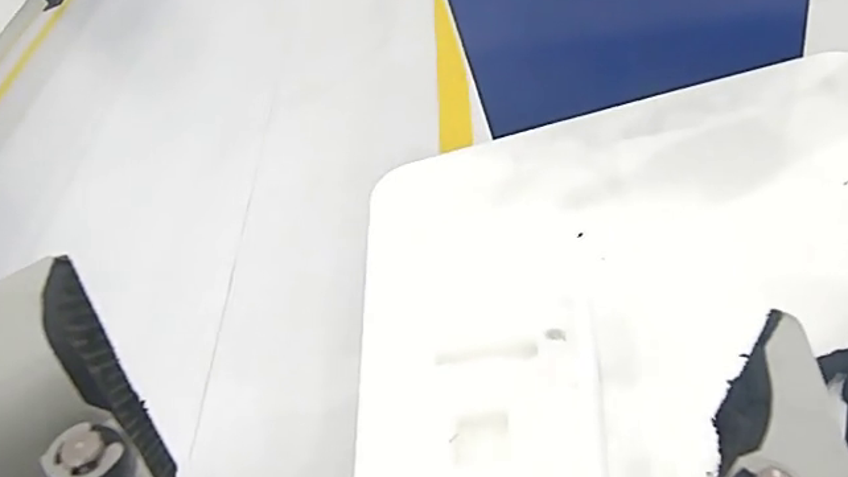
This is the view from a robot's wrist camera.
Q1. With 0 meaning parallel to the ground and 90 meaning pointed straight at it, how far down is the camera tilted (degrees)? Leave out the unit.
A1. 43

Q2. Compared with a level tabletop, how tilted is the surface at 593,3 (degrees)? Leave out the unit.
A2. 88

